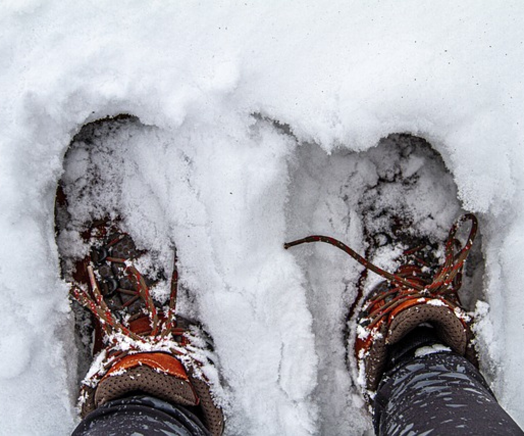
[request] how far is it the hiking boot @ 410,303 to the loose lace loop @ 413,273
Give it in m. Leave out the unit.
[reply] 0.063
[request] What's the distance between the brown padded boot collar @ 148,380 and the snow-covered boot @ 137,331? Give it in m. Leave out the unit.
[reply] 0.093
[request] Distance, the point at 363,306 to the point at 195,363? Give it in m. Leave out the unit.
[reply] 0.159
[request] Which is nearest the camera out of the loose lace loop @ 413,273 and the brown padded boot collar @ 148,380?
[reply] brown padded boot collar
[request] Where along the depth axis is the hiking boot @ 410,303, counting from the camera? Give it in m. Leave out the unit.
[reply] 0.647
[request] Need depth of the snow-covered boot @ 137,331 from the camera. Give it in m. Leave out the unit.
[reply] 0.686
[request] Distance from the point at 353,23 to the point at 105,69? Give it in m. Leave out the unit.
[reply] 0.204
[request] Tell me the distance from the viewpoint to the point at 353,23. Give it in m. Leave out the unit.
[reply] 0.628
